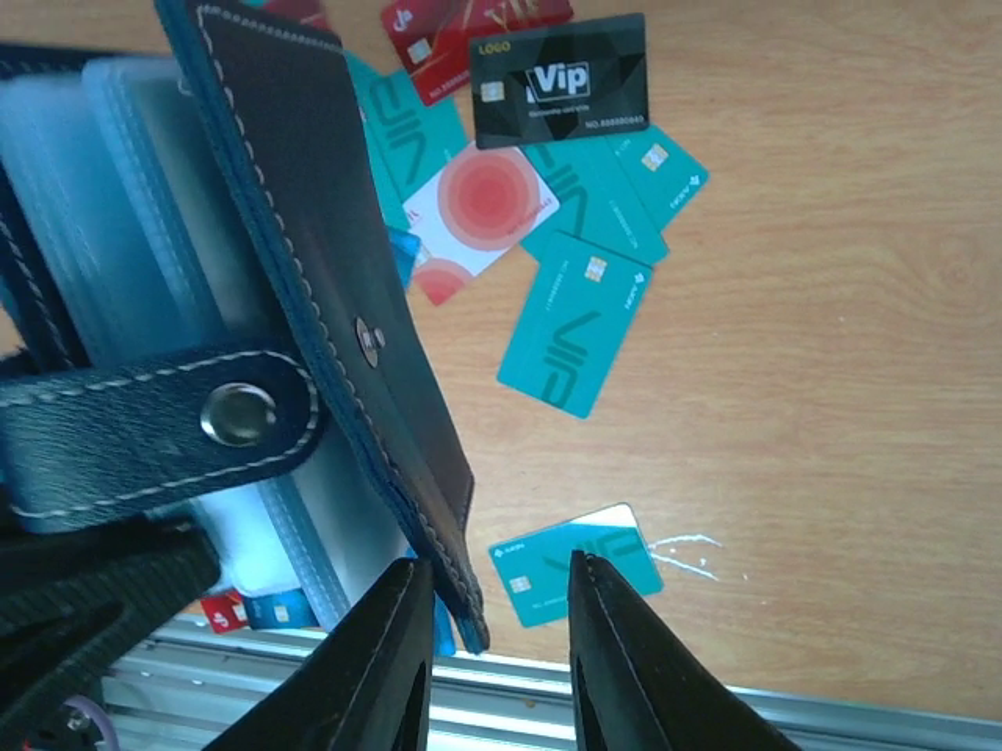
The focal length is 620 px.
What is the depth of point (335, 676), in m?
0.060
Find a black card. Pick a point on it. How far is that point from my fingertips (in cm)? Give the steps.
Where the fingertips would meet: pixel (500, 589), depth ≈ 9.5 cm
Black card: pixel (572, 79), depth ≈ 29.6 cm
Forward = object depth - fingertip depth = 29.6 - 9.5 = 20.1 cm
Right of the fingertips ≈ 3.6 cm
Down from the fingertips ≈ -17.5 cm
Total distance = sqrt(forward^2 + right^2 + down^2) = sqrt(20.1^2 + 3.6^2 + (-17.5)^2) = 26.9 cm
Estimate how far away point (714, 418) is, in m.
0.311
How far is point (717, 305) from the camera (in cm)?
30.1
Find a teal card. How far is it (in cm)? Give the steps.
Location: (586, 293)
Edge pixels: (539, 398), (604, 251)
Apparent span = sqrt((604 - 539)^2 + (398 - 251)^2) = 161 px
Actual span ≈ 8.3 cm
Depth = focal length * actual span / apparent span = 620 * 8.3 / 161 = 32.0 cm
